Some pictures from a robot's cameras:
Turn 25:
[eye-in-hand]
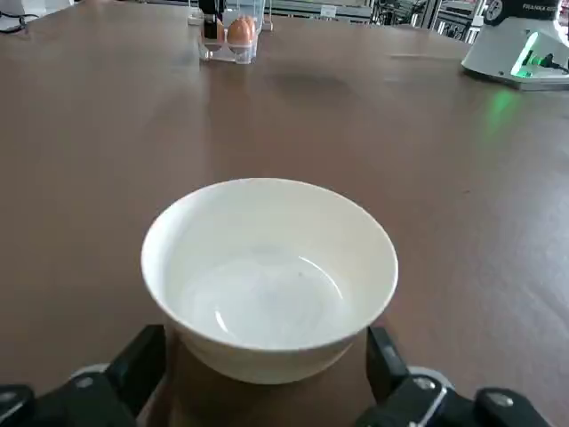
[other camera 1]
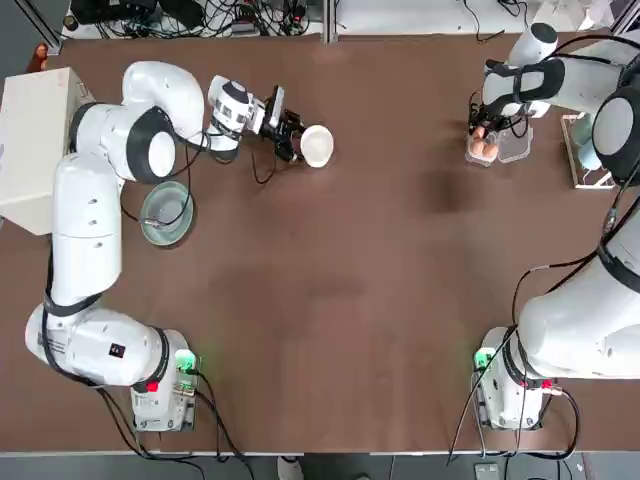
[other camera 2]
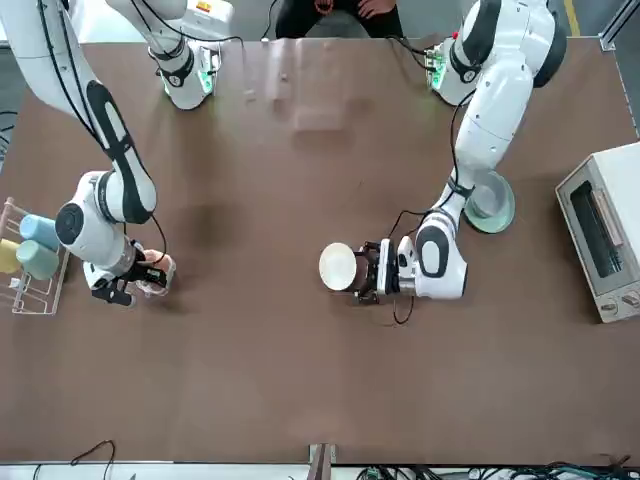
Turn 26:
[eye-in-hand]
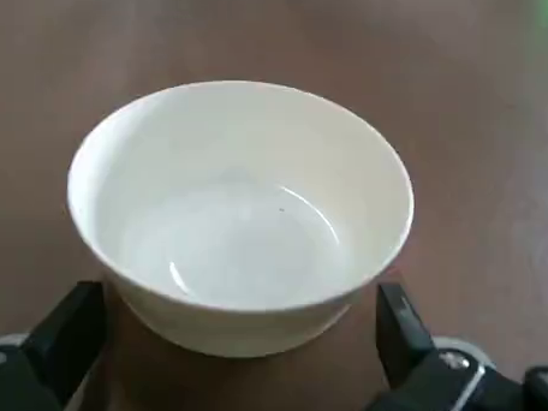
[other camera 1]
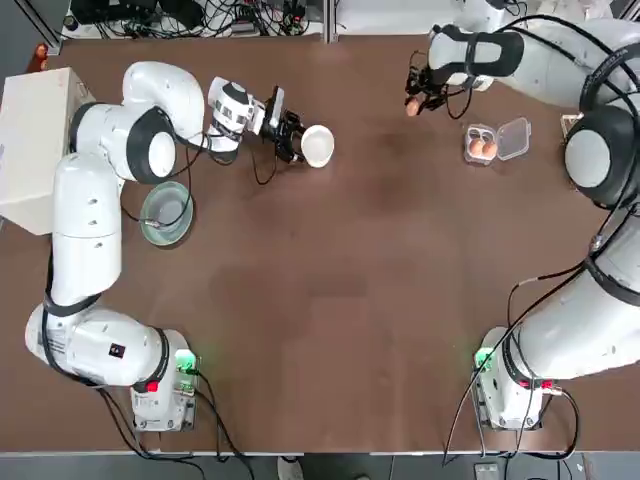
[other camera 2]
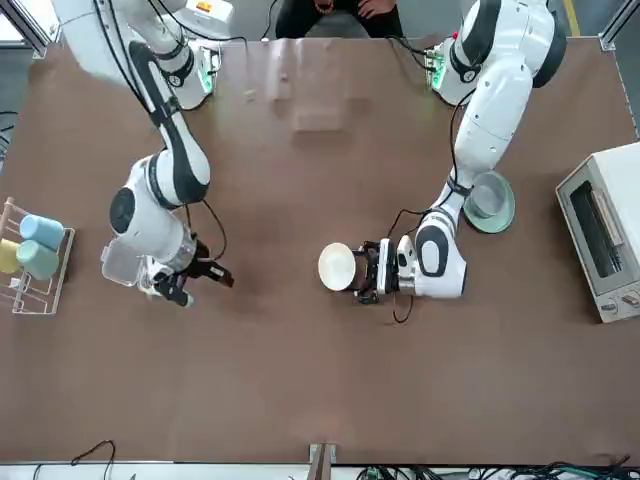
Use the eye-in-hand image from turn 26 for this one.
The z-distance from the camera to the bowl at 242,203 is 0.199 metres.
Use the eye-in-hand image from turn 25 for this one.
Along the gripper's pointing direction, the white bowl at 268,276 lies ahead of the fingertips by 0.038 metres.
